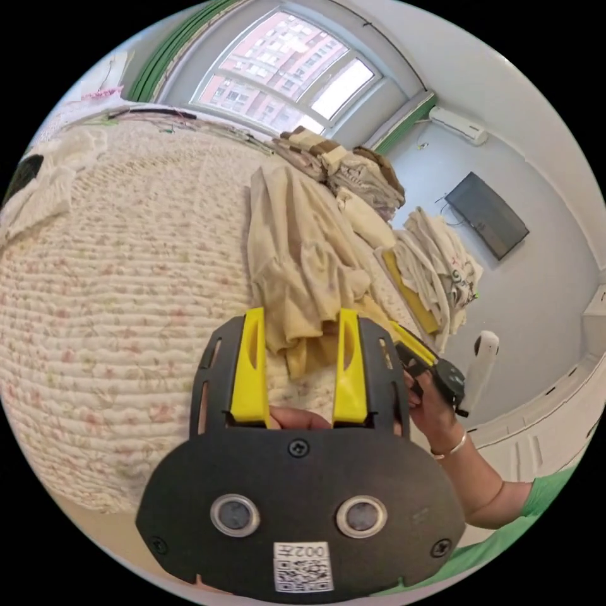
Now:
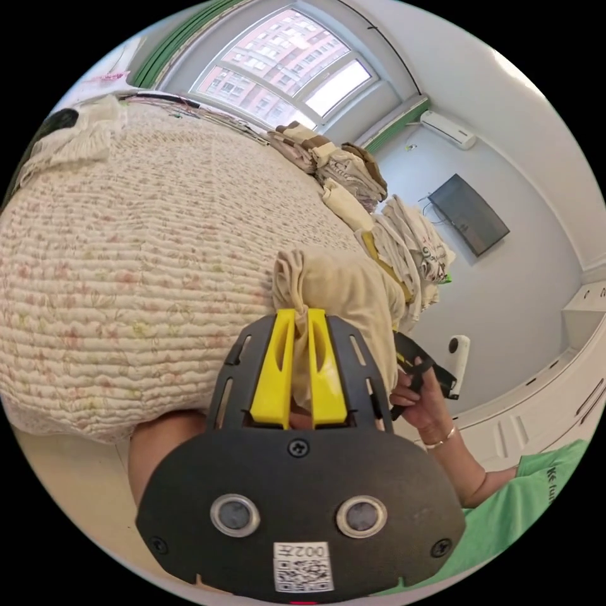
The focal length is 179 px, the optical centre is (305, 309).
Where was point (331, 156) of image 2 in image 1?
[342, 161]
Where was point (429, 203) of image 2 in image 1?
[446, 204]
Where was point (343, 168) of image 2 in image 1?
[356, 175]
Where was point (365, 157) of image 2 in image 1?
[380, 161]
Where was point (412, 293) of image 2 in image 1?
[440, 323]
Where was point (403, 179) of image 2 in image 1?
[418, 180]
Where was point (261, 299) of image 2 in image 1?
hidden
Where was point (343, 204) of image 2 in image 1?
[360, 218]
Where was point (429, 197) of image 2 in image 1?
[446, 197]
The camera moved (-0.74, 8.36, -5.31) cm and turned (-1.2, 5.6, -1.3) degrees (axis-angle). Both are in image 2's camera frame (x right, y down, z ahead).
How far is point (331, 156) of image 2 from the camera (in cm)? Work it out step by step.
Match in image 1: (342, 161)
Lens distortion: too large to triangulate
Estimated depth ≈ 73.8 cm
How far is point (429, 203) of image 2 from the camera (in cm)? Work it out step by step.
Match in image 1: (446, 204)
Lens distortion: too large to triangulate
Estimated depth ≈ 161.9 cm
